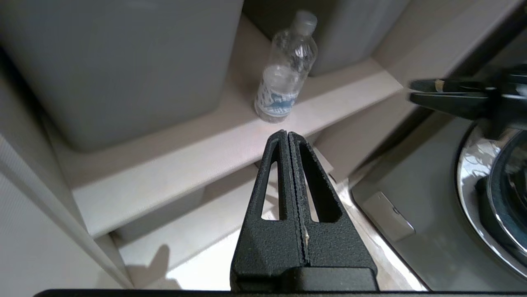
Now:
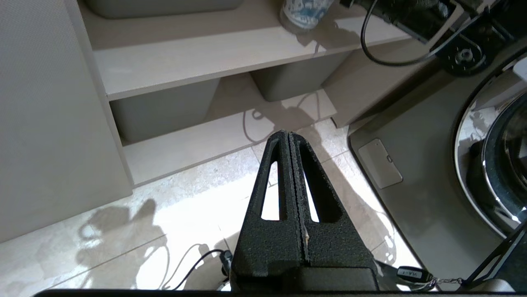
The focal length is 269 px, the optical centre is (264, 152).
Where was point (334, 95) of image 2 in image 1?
[327, 152]
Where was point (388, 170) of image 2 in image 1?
[398, 220]
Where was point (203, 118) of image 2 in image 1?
[200, 201]
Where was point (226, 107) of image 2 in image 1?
[221, 184]
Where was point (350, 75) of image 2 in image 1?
[338, 131]
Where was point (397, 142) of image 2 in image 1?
[400, 191]
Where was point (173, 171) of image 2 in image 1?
[176, 263]
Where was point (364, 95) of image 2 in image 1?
[355, 148]
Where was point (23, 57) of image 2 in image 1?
out of view
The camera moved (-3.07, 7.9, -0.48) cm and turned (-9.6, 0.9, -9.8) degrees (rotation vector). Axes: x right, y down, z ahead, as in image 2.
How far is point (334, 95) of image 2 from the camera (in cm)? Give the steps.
Match in image 1: (327, 152)
Lens distortion: small
Without the rotation = (327, 152) rotated by (9.6, -0.9, 9.8) degrees = (326, 117)
Shift in y = 117 − 95 = 22 px
Pixels from centre = 117 − 152 = -35 px
Depth = (focal length × move down − pixels from centre × move ahead) ÷ shift = (269 × 7.9 − (-35) × (-0.48)) ÷ 22 = (2125.1 − 16.8) ÷ 22 = 2108.3 ÷ 22 = 95.8 cm
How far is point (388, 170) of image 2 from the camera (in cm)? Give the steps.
Match in image 1: (398, 220)
Lens distortion: small
Without the rotation = (398, 220) rotated by (9.6, -0.9, 9.8) degrees = (379, 194)
Shift in y = 194 − 170 = 24 px
Pixels from centre = 194 − 152 = 42 px
Depth = (focal length × move down − pixels from centre × move ahead) ÷ shift = (269 × 7.9 − 42 × (-0.48)) ÷ 24 = (2125.1 − (-20.16)) ÷ 24 = 2145.26 ÷ 24 = 89.4 cm
